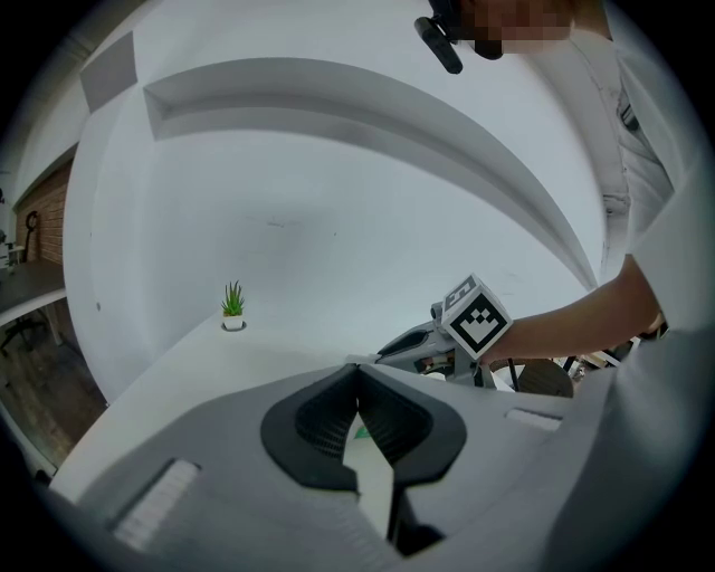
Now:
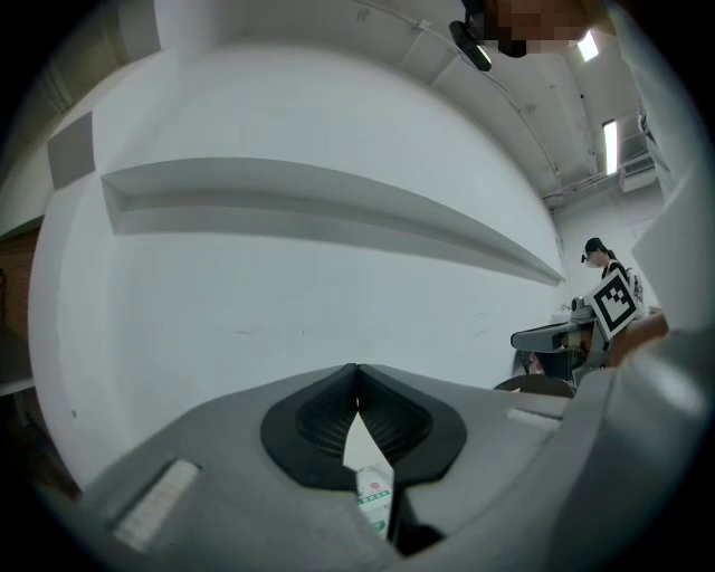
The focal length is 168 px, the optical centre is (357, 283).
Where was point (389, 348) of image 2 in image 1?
[417, 272]
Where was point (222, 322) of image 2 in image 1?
[258, 213]
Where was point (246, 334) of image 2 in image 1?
[279, 227]
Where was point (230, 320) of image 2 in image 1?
[266, 211]
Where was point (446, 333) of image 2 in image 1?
hidden
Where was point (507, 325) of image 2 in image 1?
[534, 301]
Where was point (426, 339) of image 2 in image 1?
[454, 277]
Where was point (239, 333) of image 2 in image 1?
[273, 225]
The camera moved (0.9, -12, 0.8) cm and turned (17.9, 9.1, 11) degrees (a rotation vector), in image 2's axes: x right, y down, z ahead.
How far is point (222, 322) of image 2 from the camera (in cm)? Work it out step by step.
Match in image 1: (258, 213)
Lens distortion: too large to triangulate
Depth by eye ≈ 40.4 cm
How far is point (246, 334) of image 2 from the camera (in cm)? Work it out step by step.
Match in image 1: (279, 227)
Lens distortion: too large to triangulate
Depth by eye ≈ 42.5 cm
